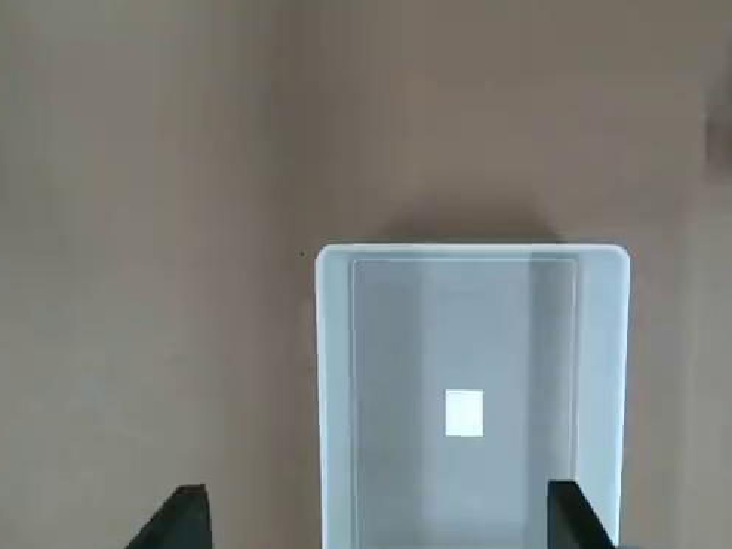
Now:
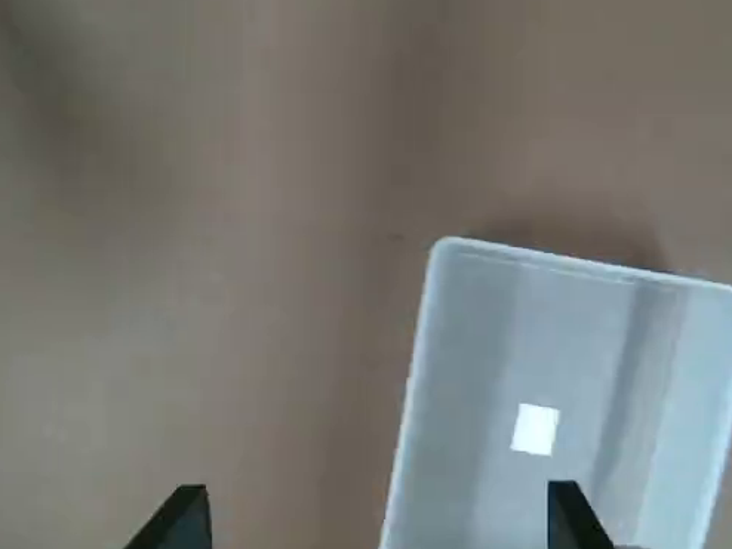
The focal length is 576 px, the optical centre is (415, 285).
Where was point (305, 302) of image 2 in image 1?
[226, 330]
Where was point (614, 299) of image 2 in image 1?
[514, 276]
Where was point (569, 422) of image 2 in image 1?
[495, 400]
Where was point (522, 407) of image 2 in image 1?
[448, 394]
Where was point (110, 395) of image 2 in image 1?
[57, 452]
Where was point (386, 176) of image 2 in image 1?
[278, 199]
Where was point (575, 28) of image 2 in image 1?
[428, 32]
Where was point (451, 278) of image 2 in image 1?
[357, 284]
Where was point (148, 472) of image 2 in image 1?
[107, 520]
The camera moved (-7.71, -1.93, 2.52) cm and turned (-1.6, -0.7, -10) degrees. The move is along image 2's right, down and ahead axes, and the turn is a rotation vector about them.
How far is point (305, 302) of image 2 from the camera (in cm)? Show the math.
Match in image 1: (226, 330)
Lens distortion: small
With the camera's turn undone = (226, 330) rotated by (1.6, 0.7, 10) degrees = (230, 281)
Parallax in x = 230 - 305 = -75 px
Pixels from centre = 230 - 415 = -185 px
Depth = (focal length × move right - pixels from centre × move ahead) / parallax = (576 × (-7.71) - (-185) × 2.52) / (-75) = (-4440.96 - (-466.2)) / (-75) = -3974.76 / (-75) = 53.0 cm
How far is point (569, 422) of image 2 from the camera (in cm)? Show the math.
Match in image 1: (495, 400)
Lens distortion: small
With the camera's turn undone = (495, 400) rotated by (1.6, 0.7, 10) degrees = (482, 396)
Parallax in x = 482 - 569 = -87 px
Pixels from centre = 482 - 415 = 67 px
Depth = (focal length × move right - pixels from centre × move ahead) / parallax = (576 × (-7.71) - 67 × 2.52) / (-87) = (-4440.96 - 168.84) / (-87) = -4609.8 / (-87) = 53.0 cm
